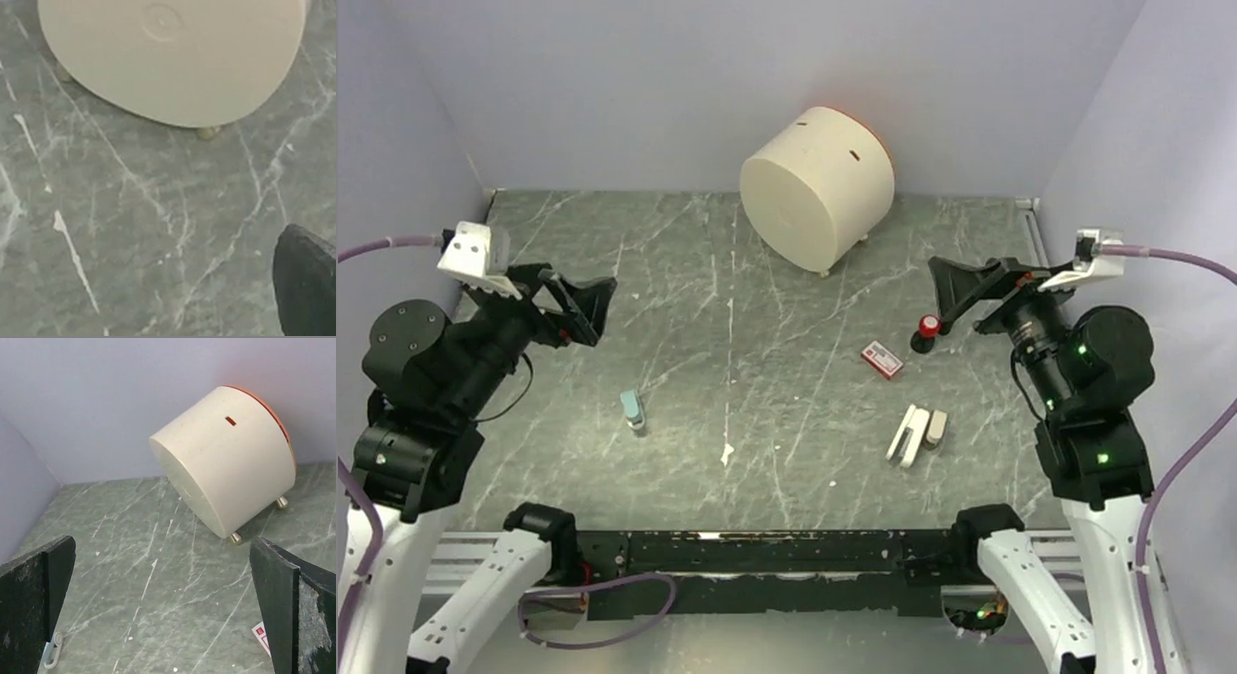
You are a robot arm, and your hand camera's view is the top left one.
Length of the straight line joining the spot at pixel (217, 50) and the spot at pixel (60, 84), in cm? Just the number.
18.1
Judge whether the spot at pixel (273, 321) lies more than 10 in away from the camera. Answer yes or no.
Yes.
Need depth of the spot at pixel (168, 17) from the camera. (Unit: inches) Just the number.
23.4
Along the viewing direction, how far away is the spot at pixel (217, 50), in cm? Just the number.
60.6
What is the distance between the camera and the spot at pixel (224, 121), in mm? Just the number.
666
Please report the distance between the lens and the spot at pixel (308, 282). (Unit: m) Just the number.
0.129
